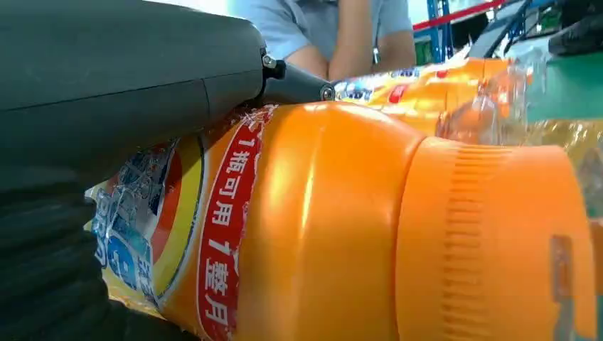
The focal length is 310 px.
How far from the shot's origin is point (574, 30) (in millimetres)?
475

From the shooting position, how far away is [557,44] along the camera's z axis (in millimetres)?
495
